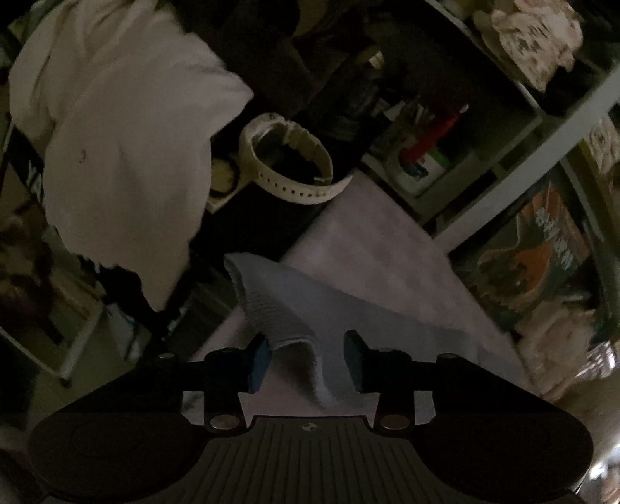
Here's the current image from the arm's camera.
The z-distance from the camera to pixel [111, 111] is 136 millimeters.
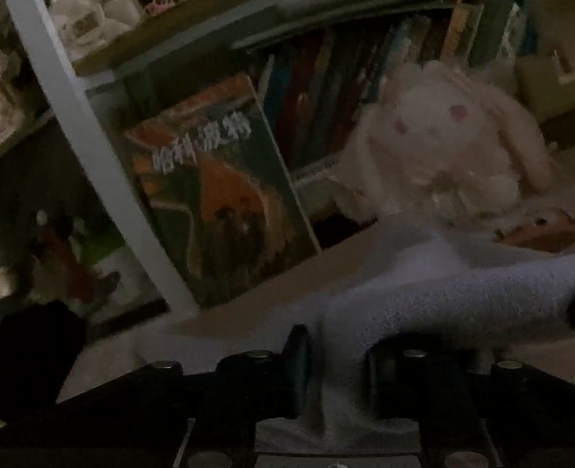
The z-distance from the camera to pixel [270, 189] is 456 millimeters.
